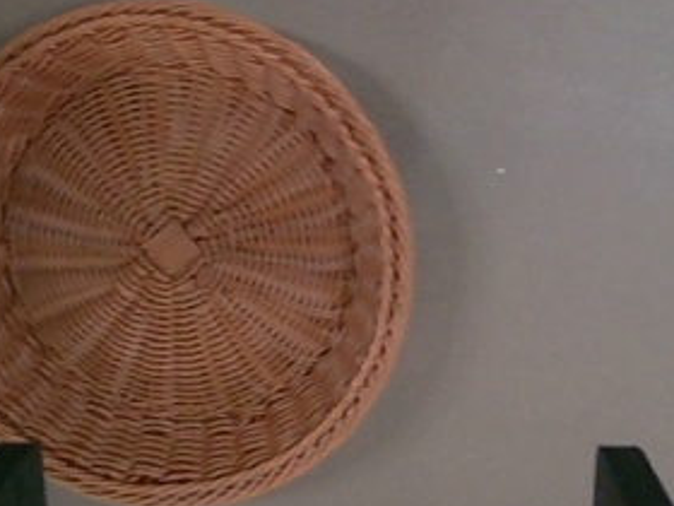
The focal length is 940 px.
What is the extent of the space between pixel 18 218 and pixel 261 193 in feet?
0.503

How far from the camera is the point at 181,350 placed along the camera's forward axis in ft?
1.928

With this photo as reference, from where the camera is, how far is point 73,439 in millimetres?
585

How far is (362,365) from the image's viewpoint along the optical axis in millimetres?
532

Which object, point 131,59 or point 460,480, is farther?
point 460,480

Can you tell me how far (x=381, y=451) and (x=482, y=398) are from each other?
0.238 feet

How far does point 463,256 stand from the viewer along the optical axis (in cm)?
56.6

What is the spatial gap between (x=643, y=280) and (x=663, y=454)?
0.110m

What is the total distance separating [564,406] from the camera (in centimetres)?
57.7

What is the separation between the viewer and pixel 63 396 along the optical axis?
1.951 feet

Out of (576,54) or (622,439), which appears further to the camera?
(622,439)

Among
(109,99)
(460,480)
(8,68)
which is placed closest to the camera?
(8,68)

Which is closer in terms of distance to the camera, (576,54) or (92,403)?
(576,54)

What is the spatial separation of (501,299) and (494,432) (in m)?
0.084

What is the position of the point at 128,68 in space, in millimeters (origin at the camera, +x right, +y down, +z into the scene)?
(-122, -109, 549)

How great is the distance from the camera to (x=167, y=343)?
0.588m

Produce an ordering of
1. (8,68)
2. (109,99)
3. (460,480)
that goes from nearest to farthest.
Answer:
(8,68) → (109,99) → (460,480)

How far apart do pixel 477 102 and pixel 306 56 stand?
11.3 centimetres

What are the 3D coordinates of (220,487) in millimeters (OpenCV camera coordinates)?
(-66, 134, 561)

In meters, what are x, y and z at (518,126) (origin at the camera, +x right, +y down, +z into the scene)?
(0.108, -0.075, 0.545)

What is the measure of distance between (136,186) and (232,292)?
86 millimetres

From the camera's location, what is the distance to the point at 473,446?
1.938 ft

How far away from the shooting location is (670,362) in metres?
0.562
